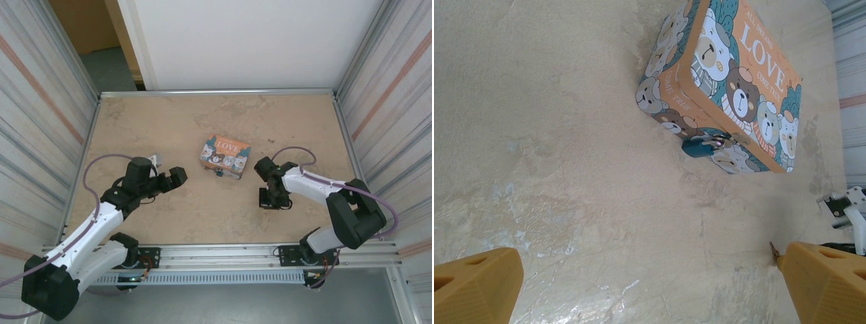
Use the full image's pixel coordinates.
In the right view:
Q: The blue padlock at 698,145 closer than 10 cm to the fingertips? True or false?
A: false
